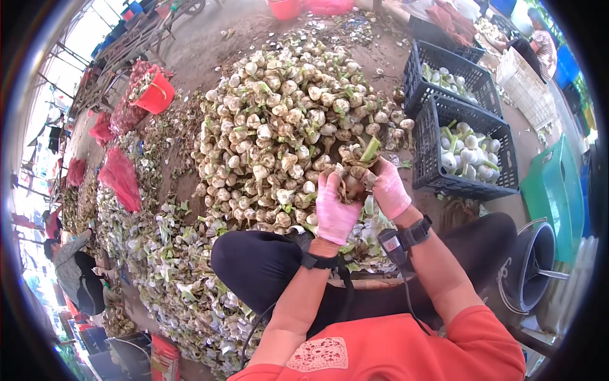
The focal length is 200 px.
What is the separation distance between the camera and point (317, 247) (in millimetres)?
332

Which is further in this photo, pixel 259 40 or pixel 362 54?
pixel 259 40

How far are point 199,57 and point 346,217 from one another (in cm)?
153.3

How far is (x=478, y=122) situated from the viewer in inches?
20.56

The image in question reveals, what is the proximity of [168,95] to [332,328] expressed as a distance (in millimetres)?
1359

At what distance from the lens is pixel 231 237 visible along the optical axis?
1.077ft

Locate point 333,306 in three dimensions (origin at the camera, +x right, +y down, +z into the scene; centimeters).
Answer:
(6.2, 27.2, 38.5)

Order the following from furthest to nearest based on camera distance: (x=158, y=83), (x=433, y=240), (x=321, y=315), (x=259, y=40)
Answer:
(x=259, y=40), (x=158, y=83), (x=321, y=315), (x=433, y=240)

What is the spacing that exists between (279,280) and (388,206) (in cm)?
23.1

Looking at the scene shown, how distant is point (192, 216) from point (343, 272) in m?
0.72

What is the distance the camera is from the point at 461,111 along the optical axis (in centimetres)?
51.6

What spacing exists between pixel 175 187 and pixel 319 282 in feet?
2.88

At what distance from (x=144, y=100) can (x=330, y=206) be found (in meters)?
1.20

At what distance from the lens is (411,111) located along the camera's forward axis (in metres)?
0.69

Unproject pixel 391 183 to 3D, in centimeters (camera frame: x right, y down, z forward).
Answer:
(14.3, -0.7, 30.6)

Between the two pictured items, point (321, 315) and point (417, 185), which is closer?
point (321, 315)

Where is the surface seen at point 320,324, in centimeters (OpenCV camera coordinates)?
(2.8, 26.9, 31.4)

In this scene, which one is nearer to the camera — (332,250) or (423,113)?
(332,250)

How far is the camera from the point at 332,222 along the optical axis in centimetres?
32.4

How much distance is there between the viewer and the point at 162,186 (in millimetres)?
859

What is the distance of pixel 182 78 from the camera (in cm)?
102.2

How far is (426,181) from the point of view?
21.78 inches

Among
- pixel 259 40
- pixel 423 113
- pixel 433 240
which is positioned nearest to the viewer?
pixel 433 240
